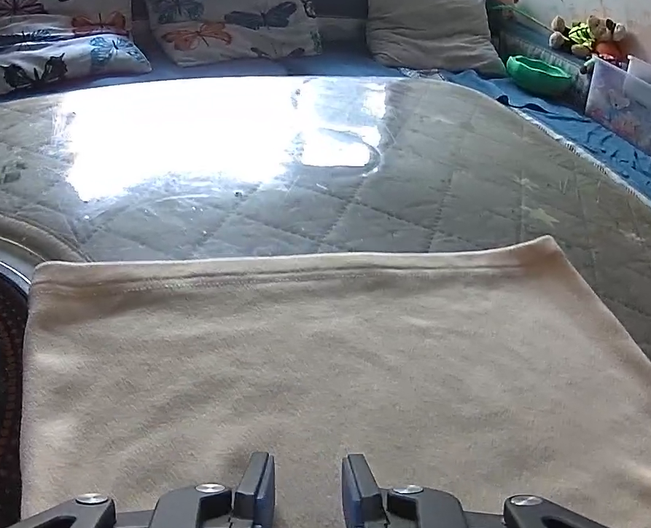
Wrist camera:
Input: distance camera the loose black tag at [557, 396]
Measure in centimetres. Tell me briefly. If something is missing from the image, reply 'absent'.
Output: absent
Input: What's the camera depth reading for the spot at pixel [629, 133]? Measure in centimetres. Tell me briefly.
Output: From the viewpoint of this photo, the spot at pixel [629, 133] is 173.7cm away.
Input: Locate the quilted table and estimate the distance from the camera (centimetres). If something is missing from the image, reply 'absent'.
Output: [232, 187], 33.3cm
